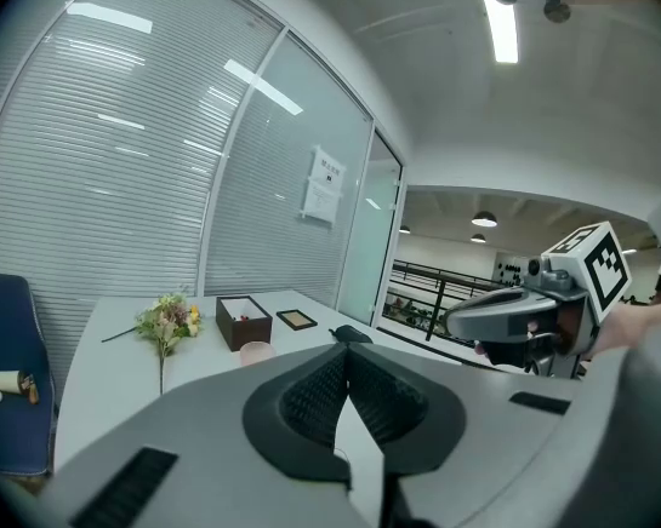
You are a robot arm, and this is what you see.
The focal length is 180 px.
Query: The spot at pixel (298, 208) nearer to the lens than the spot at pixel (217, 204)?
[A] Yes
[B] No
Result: [B] No
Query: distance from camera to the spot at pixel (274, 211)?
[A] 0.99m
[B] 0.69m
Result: [A] 0.99m
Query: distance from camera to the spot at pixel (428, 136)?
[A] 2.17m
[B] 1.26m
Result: [A] 2.17m
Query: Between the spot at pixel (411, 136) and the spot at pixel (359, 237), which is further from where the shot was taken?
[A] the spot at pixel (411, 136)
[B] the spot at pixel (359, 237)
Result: [A] the spot at pixel (411, 136)
